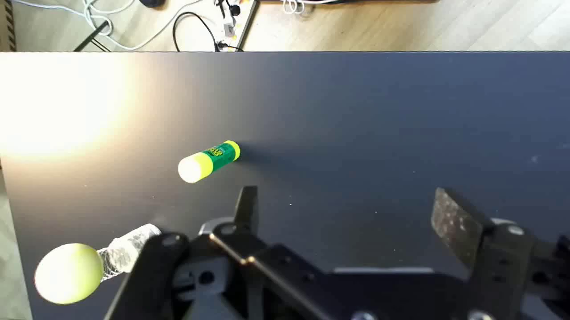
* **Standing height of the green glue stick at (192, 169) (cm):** 11.5
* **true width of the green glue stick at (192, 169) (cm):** 2.7
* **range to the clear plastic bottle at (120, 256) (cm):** 49.4
